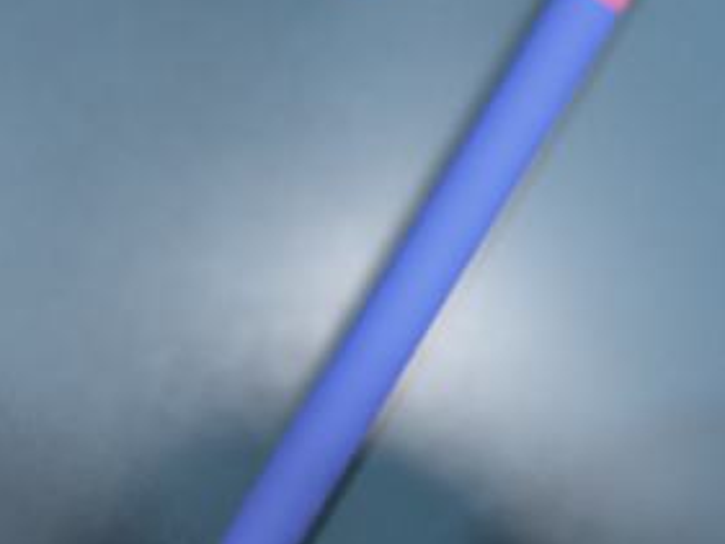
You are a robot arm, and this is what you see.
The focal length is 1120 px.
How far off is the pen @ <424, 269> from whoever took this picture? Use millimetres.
119
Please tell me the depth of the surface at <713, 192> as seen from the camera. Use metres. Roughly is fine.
0.13
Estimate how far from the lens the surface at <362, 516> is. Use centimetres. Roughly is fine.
13
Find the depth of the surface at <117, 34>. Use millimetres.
120
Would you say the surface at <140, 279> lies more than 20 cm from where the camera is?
no
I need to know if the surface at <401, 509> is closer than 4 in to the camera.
no
